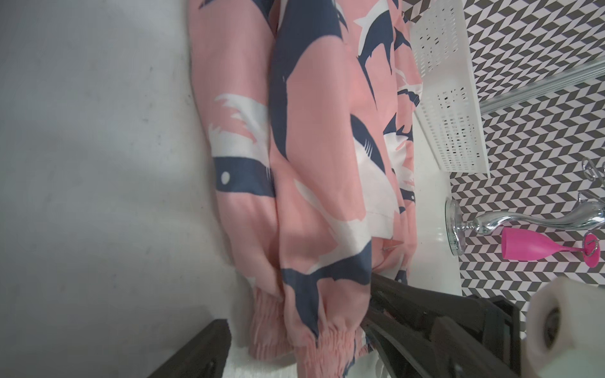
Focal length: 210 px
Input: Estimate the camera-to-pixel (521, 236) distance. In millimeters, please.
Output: 534 mm.
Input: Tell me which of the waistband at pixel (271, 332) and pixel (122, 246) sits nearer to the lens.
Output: Pixel (122, 246).
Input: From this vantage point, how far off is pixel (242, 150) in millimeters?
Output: 94 mm.
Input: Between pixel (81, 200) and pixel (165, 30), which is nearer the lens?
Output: Pixel (81, 200).
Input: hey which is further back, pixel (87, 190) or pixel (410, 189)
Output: Pixel (410, 189).
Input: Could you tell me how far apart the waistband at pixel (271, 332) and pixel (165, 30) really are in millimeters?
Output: 141 mm.
